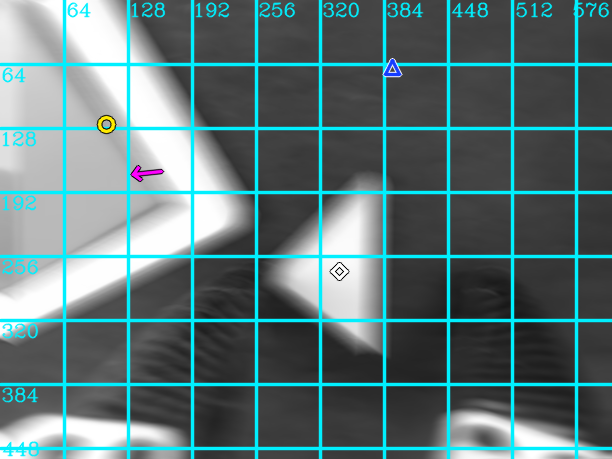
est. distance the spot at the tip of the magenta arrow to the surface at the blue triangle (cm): 6.5
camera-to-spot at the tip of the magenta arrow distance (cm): 11.3
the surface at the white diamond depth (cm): 12.5
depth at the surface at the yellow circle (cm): 10.8
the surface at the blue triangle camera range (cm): 10.8
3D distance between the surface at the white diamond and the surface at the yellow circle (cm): 6.7
